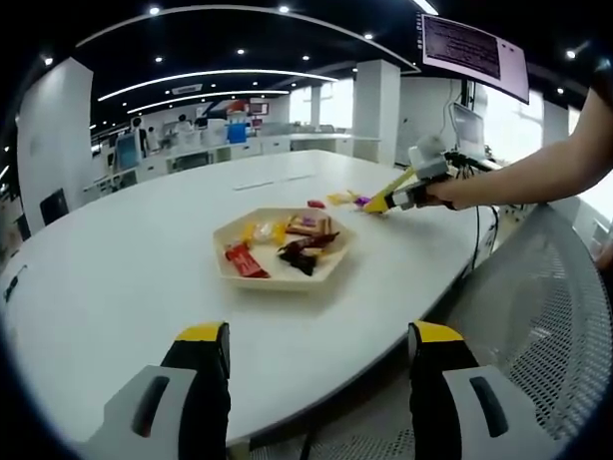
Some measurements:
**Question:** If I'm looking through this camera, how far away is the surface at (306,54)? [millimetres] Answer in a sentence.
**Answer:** The estimated depth of the surface at (306,54) from the camera is 3399mm.

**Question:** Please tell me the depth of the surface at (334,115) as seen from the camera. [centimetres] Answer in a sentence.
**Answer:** The camera sees the surface at (334,115) at a depth of 487.0cm.

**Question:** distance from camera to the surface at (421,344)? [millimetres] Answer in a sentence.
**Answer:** The z-distance from the camera to the surface at (421,344) is 78mm.

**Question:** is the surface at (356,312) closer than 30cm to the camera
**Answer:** yep

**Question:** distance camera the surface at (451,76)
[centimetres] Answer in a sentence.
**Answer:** The surface at (451,76) is at a depth of 288.9cm.

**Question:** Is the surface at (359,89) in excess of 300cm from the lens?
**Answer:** yep

